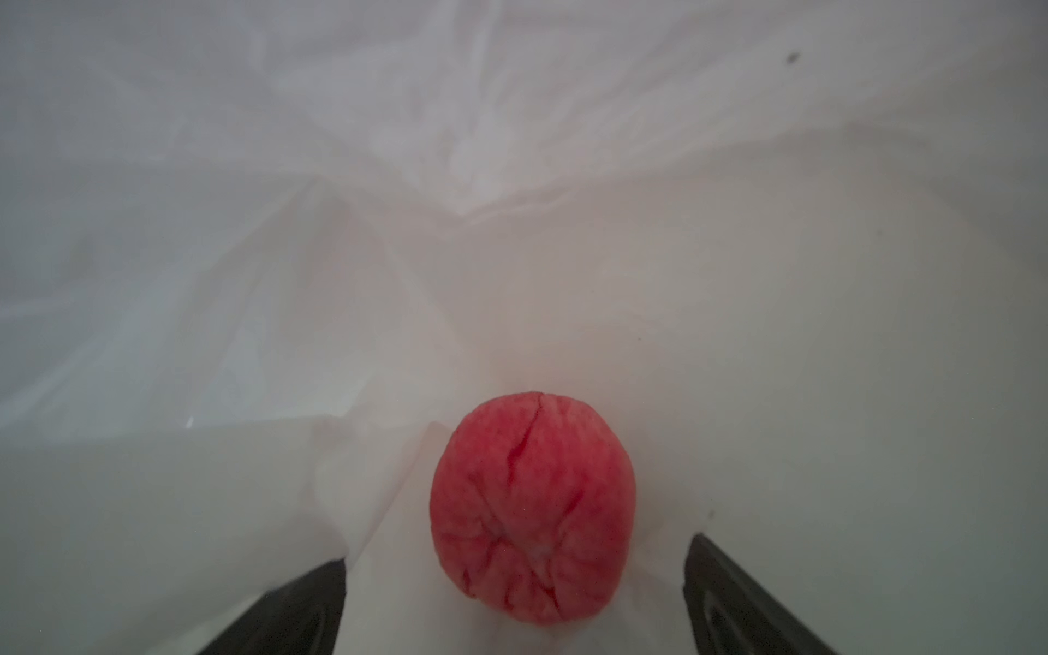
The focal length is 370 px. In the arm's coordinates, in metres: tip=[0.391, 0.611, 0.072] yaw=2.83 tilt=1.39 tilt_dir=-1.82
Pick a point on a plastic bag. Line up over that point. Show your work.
Plastic bag: pixel (587, 140)
Going straight down, the gripper lands at: (544, 606)
Error right in the picture ≈ 0.062 m
Error up in the picture ≈ 0.187 m
Picture right, in the arm's axes = (cos(yaw), sin(yaw)) = (cos(2.83), sin(2.83)) = (-0.952, 0.307)
Picture up, in the arm's axes = (-sin(yaw), cos(yaw)) = (-0.307, -0.952)
Move = error right × picture right + error up × picture up = 0.062 × (-0.952, 0.307) + 0.187 × (-0.307, -0.952) = (-0.116, -0.159) m
Goal = tip + move = (0.391, 0.611) + (-0.116, -0.159) = (0.275, 0.452) m
Length of the move = √((-0.116)² + (-0.159)²) = 0.197 m
Already lined up (within 0.02 m)? 0.197 ≥ 0.02, so no
